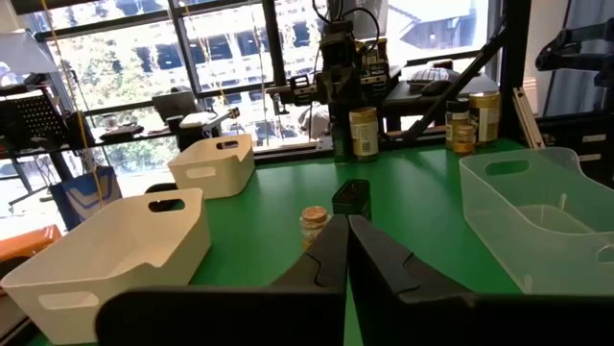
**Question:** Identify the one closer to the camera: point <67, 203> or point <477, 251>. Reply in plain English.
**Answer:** Point <477, 251>, it seems.

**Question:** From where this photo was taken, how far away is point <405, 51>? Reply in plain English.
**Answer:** Depth: 290.9 cm.

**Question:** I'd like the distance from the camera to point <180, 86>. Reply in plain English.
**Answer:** 311.3 cm from the camera.

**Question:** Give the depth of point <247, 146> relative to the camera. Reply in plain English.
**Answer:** It's 73.8 cm away.

